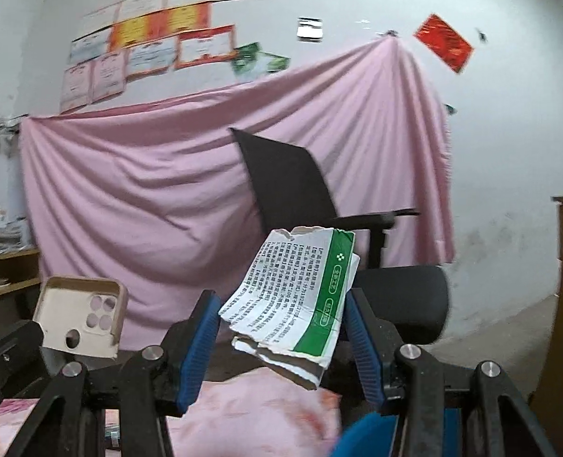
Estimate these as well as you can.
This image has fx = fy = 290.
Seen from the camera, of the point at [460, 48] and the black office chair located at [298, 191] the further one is the point at [460, 48].
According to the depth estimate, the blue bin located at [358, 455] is 26.6 centimeters from the camera.
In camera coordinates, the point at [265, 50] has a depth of 109.2 centimeters.
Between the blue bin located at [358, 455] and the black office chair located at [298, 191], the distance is 69.8 centimeters.
